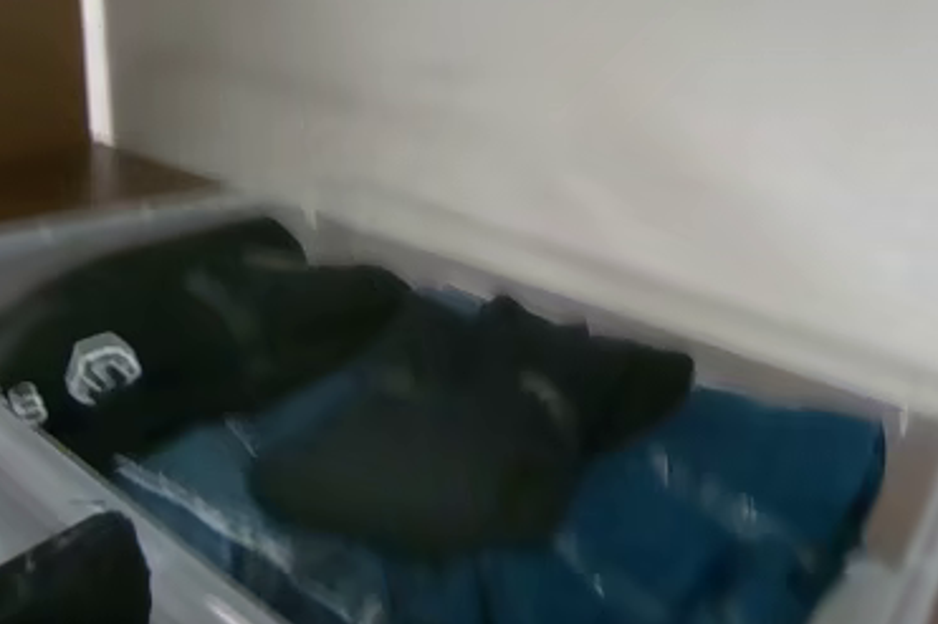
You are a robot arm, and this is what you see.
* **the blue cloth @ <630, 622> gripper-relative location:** 0.029 m to the right, then 0.140 m down, then 0.115 m forward
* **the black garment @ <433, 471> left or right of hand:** left
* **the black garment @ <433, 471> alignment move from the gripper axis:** 0.036 m to the left, then 0.109 m down
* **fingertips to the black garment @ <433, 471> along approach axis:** 0.150 m
